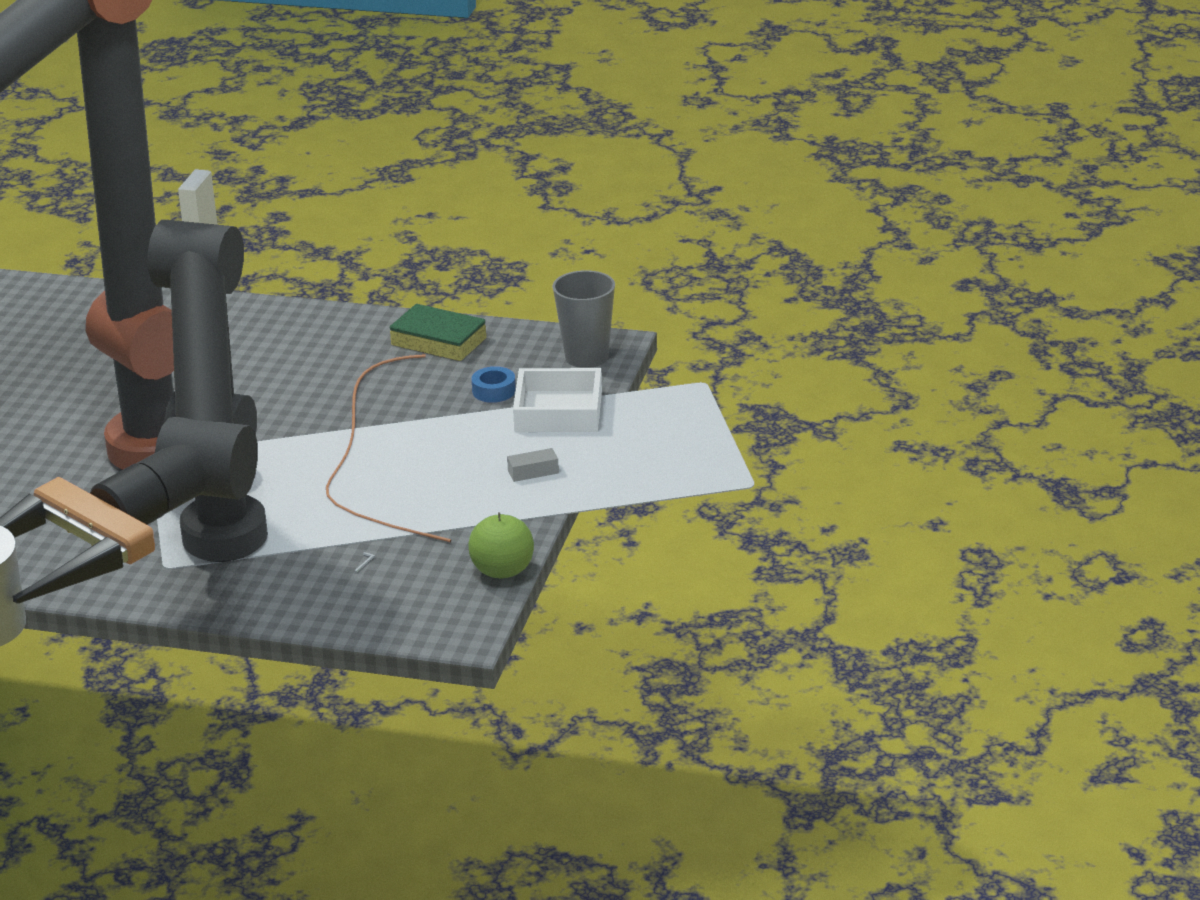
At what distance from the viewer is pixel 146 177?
2946mm

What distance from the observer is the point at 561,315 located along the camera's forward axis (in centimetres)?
323.4

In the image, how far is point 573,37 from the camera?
572.5cm

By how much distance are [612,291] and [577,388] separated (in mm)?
122

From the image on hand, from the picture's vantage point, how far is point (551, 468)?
10.029 feet

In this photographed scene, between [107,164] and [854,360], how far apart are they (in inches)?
74.26

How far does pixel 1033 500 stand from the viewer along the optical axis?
416.9 centimetres

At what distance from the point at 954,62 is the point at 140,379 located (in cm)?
287.3

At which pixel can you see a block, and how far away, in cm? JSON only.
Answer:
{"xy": [533, 464], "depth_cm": 304.7}

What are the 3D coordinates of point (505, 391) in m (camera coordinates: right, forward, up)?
(-0.110, 3.201, 0.068)

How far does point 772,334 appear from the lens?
4630 mm

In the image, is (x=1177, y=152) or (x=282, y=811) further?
(x=1177, y=152)

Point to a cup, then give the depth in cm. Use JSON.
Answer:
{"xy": [585, 316], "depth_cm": 321.8}

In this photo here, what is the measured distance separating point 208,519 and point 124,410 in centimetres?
22.4

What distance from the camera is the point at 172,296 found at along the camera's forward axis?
108.21 inches

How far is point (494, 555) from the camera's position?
9.371ft

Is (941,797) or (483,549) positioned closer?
(483,549)

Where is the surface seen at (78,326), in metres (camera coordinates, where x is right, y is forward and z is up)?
(-0.641, 3.393, 0.152)
